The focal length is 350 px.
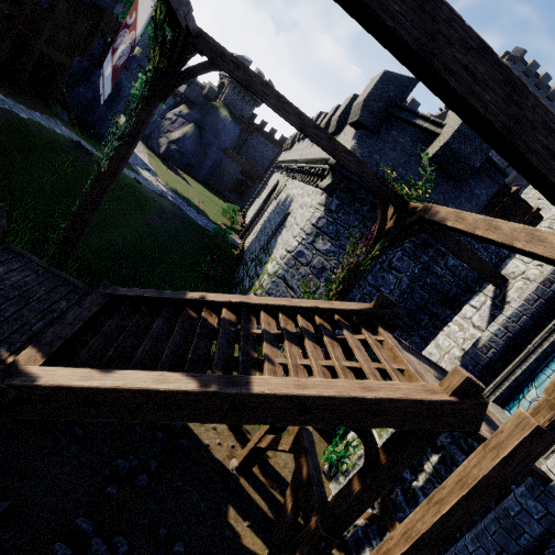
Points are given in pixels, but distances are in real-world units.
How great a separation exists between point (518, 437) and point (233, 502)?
21.2ft

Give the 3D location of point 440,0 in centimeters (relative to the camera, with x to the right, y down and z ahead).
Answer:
(103, -175, 222)

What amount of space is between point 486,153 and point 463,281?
16.6ft

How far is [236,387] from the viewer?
4.50m

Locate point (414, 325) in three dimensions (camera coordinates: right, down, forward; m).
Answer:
(5.34, 1.88, 13.67)

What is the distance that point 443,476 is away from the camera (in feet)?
25.5

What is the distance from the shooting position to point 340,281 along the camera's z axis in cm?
911

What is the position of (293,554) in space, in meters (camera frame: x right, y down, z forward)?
(0.25, 4.30, 5.46)

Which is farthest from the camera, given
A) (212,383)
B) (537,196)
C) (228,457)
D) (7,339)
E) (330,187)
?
(537,196)

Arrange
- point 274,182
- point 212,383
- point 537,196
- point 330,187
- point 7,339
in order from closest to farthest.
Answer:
point 212,383 < point 7,339 < point 330,187 < point 537,196 < point 274,182

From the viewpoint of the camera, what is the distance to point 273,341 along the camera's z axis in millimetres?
6271

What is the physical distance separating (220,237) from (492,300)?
20.0 m

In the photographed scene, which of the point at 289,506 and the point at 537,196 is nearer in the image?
the point at 289,506

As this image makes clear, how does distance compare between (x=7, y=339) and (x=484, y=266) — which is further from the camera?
(x=484, y=266)

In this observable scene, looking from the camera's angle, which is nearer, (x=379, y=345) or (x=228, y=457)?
(x=379, y=345)

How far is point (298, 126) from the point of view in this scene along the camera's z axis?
774 centimetres

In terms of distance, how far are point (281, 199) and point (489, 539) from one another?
21067mm

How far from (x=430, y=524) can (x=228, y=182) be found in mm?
51655

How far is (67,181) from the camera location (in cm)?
1434

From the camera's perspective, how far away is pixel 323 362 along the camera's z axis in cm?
576

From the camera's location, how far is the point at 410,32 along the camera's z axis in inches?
89.0

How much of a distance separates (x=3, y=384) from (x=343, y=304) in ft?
19.2

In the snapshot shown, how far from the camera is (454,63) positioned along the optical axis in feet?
7.66
